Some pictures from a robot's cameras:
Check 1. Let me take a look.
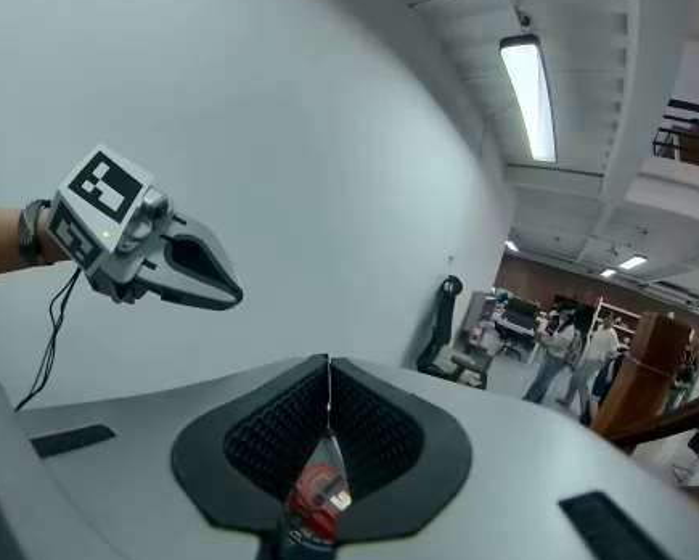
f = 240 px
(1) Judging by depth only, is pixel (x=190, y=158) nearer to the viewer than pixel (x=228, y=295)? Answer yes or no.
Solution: No
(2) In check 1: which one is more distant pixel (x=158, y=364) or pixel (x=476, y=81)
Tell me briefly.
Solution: Probably pixel (x=476, y=81).
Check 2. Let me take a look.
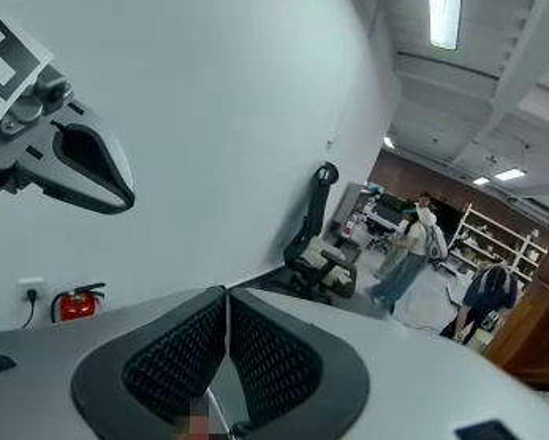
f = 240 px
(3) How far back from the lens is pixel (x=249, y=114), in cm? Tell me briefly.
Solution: 96.3 cm from the camera.
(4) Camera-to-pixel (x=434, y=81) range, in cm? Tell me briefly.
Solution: About 203.6 cm from the camera.
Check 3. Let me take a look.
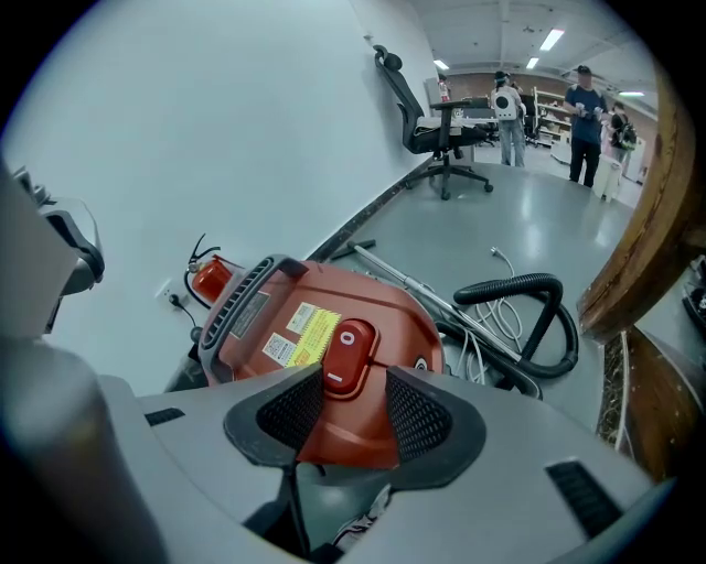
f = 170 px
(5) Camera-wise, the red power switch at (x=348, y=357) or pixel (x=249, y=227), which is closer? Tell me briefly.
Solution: The red power switch at (x=348, y=357) is nearer.
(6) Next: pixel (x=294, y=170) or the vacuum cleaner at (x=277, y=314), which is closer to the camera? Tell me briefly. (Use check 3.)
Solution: The vacuum cleaner at (x=277, y=314) is nearer.
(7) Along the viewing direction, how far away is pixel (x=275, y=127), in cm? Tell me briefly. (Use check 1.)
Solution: I'd say 70.8 cm.
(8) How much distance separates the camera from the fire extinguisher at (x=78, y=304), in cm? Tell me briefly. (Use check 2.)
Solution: Maybe 67.3 cm.
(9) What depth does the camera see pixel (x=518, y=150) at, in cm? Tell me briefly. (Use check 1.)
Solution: That's 201.2 cm.
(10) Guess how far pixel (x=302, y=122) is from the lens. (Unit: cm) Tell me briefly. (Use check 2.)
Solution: The depth is 133.0 cm.
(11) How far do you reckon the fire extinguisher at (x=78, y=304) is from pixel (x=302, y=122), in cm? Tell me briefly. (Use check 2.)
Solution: 139.2 cm or so.
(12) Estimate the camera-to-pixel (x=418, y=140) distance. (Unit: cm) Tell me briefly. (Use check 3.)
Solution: Depth: 86.5 cm.
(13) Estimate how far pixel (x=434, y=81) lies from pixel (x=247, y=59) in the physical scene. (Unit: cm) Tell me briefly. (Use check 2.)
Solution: Roughly 228.6 cm.
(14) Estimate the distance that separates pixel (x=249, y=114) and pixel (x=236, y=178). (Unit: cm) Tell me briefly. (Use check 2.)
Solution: Straight line: 31.0 cm.
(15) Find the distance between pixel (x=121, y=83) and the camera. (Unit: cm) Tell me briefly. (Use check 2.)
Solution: Roughly 50.2 cm.
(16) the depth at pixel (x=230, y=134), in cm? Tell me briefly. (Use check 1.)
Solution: It's 62.5 cm away.
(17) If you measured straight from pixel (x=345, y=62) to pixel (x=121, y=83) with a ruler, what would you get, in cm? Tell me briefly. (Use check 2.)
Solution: I'd say 143.2 cm.
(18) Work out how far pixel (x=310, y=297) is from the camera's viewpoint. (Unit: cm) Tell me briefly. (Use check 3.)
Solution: Its depth is about 15.3 cm.
